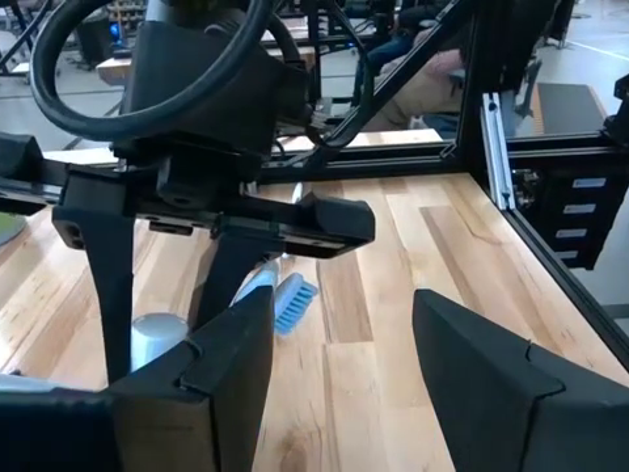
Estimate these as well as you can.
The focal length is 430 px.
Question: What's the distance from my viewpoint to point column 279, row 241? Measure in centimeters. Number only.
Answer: 19.1

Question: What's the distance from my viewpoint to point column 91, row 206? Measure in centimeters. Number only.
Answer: 16.4

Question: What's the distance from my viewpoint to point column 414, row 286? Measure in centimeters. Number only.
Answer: 41.2

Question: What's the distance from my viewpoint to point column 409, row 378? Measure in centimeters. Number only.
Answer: 32.3

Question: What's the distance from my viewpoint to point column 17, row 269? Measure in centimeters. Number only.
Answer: 46.7

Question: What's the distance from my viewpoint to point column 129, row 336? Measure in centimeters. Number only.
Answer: 17.3

